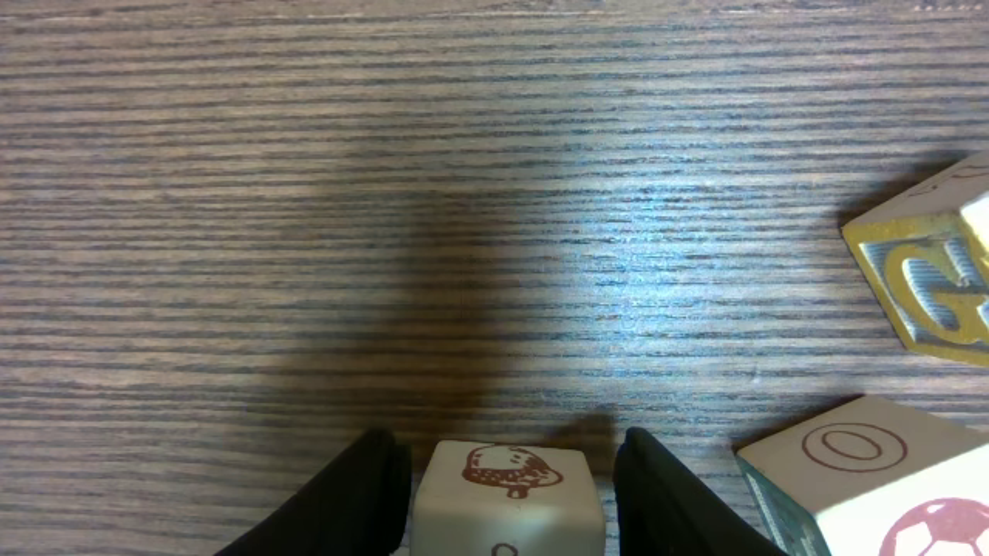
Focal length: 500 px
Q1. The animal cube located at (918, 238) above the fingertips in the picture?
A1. yes

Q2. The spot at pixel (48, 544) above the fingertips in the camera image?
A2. no

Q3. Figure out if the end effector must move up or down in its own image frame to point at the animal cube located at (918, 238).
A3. up

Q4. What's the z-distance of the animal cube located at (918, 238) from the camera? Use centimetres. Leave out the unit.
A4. 8.3

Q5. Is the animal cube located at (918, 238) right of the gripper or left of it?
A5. right

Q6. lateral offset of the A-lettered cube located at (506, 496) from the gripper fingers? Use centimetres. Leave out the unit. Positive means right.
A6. +0.3

